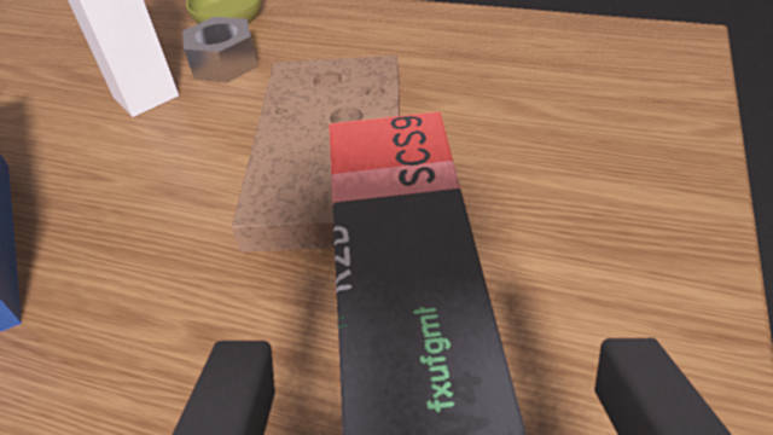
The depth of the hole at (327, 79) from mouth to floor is 0.5 cm.
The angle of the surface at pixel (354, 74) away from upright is 90 deg.
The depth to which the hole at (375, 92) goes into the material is 0.3 cm.
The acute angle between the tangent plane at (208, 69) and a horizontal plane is 90 deg.
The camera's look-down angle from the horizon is 46 deg.
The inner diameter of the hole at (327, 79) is 1.5 cm.
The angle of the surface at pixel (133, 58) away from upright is 0 deg.
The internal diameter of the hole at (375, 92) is 1.0 cm.
